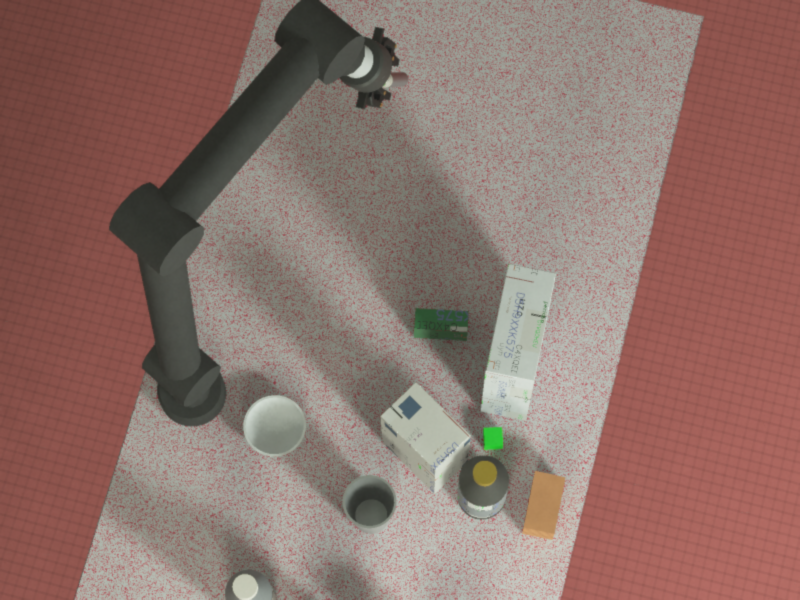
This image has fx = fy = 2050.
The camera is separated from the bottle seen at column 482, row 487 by 2.59 metres.
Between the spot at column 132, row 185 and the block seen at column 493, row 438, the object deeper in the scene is the spot at column 132, row 185.
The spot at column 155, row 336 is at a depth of 2.46 metres.
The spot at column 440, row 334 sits 2.75 metres from the camera.
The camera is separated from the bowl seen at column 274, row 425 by 2.74 metres.
